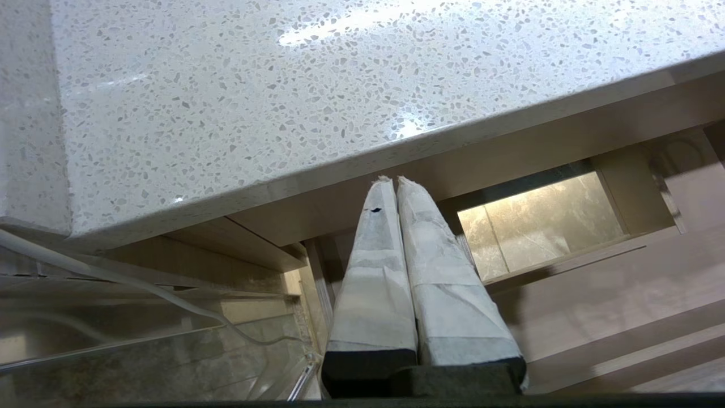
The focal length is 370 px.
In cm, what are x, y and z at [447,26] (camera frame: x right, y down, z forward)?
(5.5, -12.3, 24.2)

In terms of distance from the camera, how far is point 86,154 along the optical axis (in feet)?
0.725

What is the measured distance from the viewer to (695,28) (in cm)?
24.1

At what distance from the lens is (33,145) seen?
203 millimetres

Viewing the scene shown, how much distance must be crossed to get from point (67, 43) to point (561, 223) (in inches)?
41.83

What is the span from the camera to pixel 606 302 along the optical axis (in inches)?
29.74

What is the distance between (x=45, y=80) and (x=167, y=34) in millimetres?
77

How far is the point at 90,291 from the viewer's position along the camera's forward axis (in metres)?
0.262

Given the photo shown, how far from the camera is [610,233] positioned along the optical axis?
82.5 centimetres

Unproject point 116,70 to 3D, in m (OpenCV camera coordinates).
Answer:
(-0.159, -0.092, 0.235)

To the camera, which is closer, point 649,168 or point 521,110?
point 521,110

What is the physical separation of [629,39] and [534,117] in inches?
3.21

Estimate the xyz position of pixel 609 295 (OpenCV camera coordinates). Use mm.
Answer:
(509, 173, 758)

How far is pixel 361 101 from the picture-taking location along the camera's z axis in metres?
0.226

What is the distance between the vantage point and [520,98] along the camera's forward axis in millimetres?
225

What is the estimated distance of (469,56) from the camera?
235mm

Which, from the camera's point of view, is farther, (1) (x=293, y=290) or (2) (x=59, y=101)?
(1) (x=293, y=290)

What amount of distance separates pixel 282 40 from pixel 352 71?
0.052 metres

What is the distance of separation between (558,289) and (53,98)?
834 mm

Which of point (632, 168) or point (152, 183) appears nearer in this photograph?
point (152, 183)

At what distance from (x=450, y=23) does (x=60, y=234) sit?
0.879 ft
